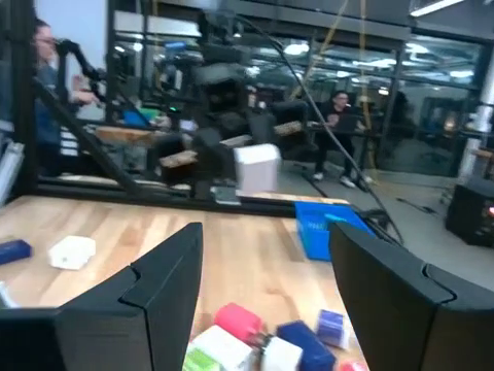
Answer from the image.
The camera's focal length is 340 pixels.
**In image terms, is the red block @ (236, 319) left of the end effector? Format: JSON**
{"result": true}

**Where along the depth axis is the red block @ (236, 319), counting from the camera, in cm? Format: JSON**
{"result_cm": 34}

**wrist view, how much up or down to line the jaws with the red block @ (236, 319), in cm? Format: JSON Use signs: + is down.**
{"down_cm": 20}

